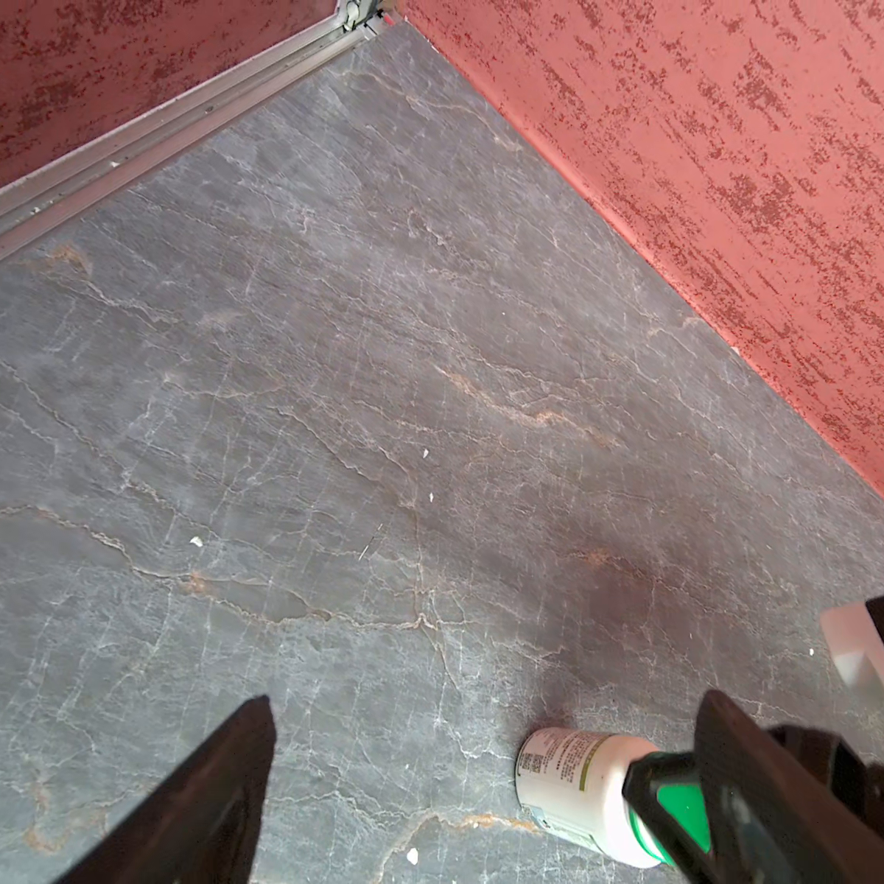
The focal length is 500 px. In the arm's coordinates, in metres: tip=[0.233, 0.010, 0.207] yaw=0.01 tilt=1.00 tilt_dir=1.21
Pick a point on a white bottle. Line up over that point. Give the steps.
White bottle: at (571, 768)
Going straight down, the gripper lands at: (285, 703)
Offset right in the image ≈ 0.139 m
Offset up in the image ≈ -0.030 m
Image right, in the arm's axes = (cos(yaw), sin(yaw)) = (cos(0.01), sin(0.01)) = (1.000, 0.010)
Image up, in the arm's axes = (-sin(yaw), cos(yaw)) = (-0.010, 1.000)
Move = offset right · image right + offset up · image up = 0.139 · (1.000, 0.010) + (-0.030) · (-0.010, 1.000) = (0.139, -0.029) m
Target = tip + move = (0.233, 0.010) + (0.139, -0.029) = (0.372, -0.019) m
Distance to move = √(0.139² + (-0.029)²) = 0.142 m
Lined up before the move (within 0.02 m)? 0.142 ≥ 0.02, so no
